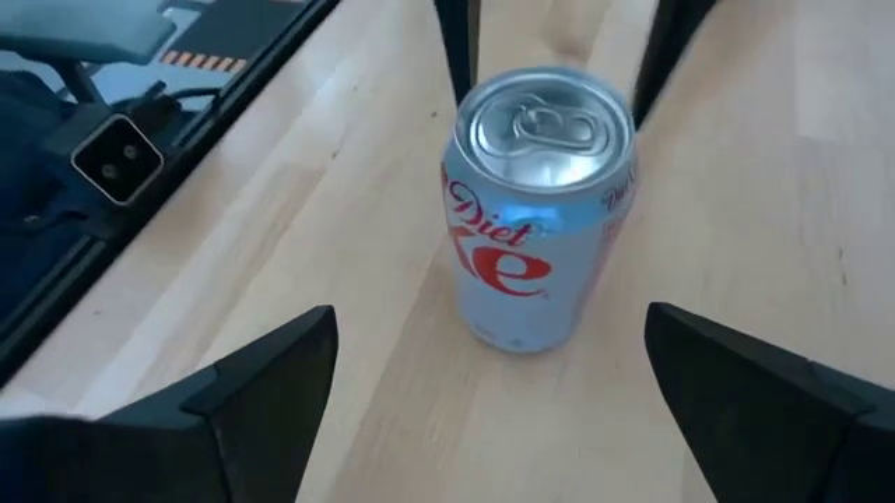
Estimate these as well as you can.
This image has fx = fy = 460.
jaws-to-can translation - Right: 0.6 in, up: 0.8 in, forward: 1.2 in.
